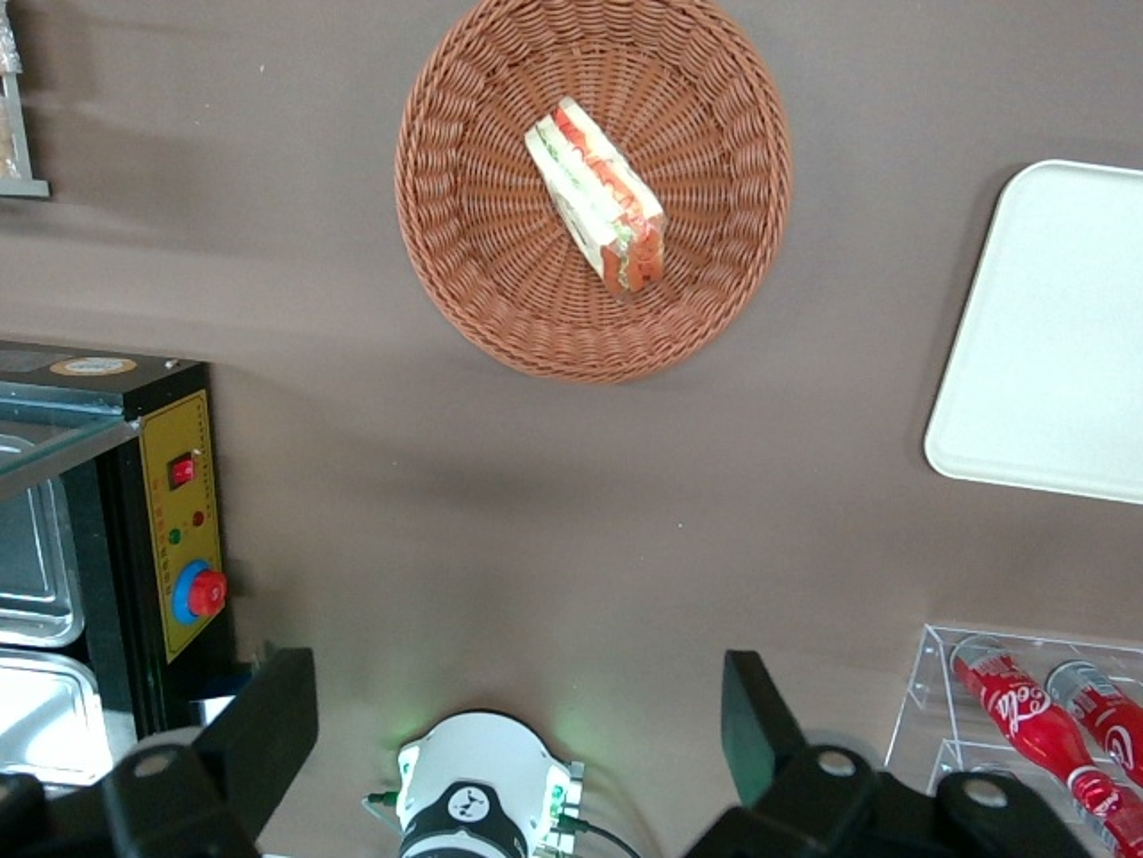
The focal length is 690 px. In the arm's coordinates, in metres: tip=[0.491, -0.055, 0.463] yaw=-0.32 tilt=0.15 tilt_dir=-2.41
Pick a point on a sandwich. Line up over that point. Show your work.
Sandwich: pixel (597, 199)
Going straight down, the gripper lands at: (597, 350)
Offset right in the image ≈ 0.002 m
Offset up in the image ≈ 0.114 m
Image right, in the arm's axes = (cos(yaw), sin(yaw)) = (cos(-0.32), sin(-0.32)) = (0.949, -0.315)
Image up, in the arm's axes = (-sin(yaw), cos(yaw)) = (0.315, 0.949)
Move = offset right × image right + offset up × image up = 0.002 × (0.949, -0.315) + 0.114 × (0.315, 0.949) = (0.038, 0.108) m
Target = tip + move = (0.491, -0.055) + (0.038, 0.108) = (0.529, 0.053) m
Distance to move = √(0.038² + 0.108²) = 0.114 m
Lined up to begin with (within 0.02 m)? 0.114 ≥ 0.02, so no
